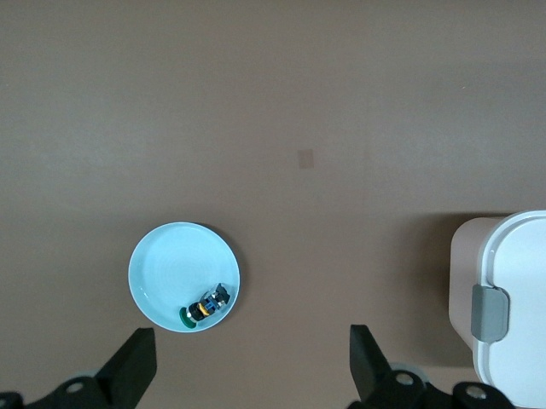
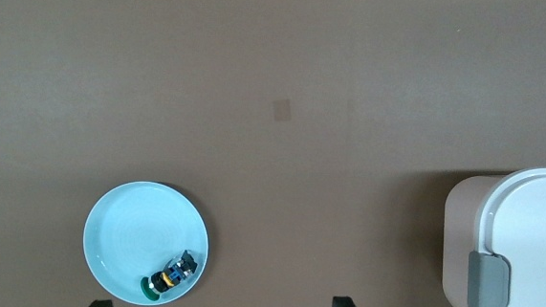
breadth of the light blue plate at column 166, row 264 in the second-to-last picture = 184 mm
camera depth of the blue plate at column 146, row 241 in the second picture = 552 mm
